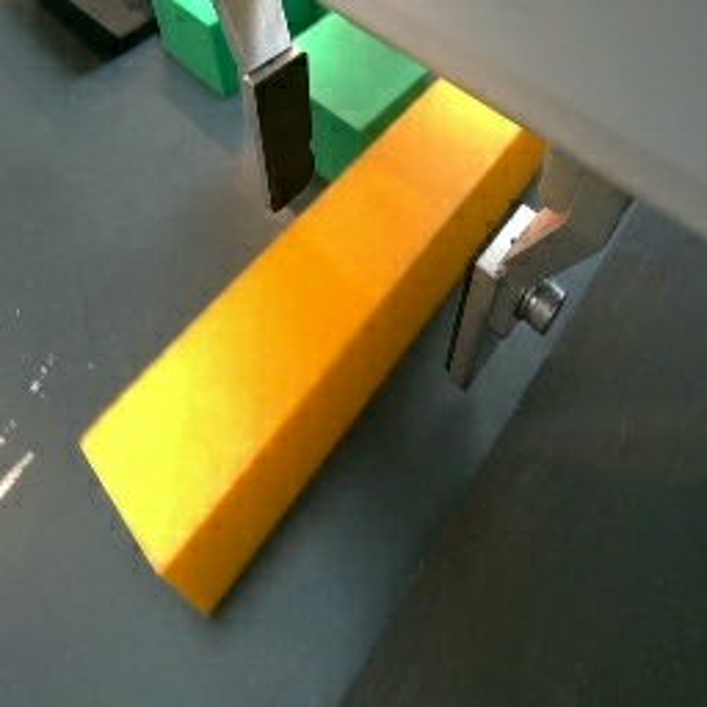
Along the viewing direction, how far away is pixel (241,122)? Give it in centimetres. 22.5 centimetres
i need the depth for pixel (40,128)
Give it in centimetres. 23.1 centimetres
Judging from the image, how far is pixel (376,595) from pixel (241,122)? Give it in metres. 0.187 metres
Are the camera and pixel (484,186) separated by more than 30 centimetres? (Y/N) N
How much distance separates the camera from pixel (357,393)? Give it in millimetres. 138 millimetres
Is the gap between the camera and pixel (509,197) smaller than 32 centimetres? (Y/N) Y
